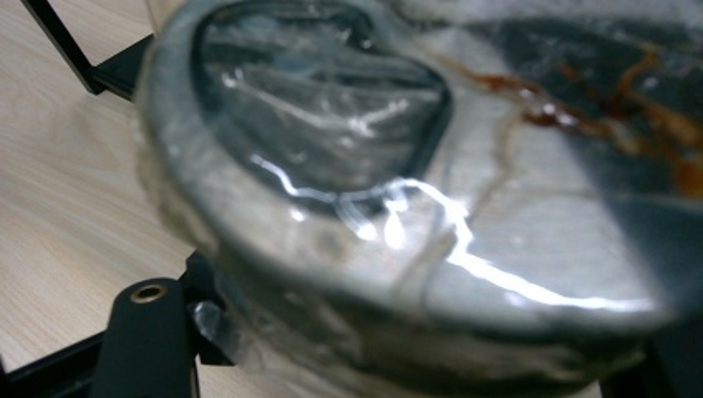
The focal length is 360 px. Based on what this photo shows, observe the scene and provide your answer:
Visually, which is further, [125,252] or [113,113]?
[113,113]

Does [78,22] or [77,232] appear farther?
[78,22]

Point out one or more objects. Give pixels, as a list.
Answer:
- plastic-wrapped jar (431,206)

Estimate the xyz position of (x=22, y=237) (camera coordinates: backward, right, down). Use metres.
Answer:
(-0.194, -0.178, 0.021)

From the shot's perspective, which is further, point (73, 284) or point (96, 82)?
point (96, 82)

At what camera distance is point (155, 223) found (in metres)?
0.20

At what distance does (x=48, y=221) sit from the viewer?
0.20 meters

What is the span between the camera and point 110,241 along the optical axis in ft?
0.64

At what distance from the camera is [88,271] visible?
7.25 inches

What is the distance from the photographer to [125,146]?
0.24m

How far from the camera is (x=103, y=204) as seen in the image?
0.688ft

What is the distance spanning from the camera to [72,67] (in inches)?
9.85

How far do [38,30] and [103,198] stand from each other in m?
0.23

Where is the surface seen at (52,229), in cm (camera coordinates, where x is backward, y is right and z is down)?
(-19.8, -16.6, 1.7)

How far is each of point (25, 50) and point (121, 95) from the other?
0.12 m

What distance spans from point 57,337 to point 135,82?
0.581 ft

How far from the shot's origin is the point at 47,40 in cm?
31.1

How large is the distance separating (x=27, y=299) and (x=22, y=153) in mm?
109
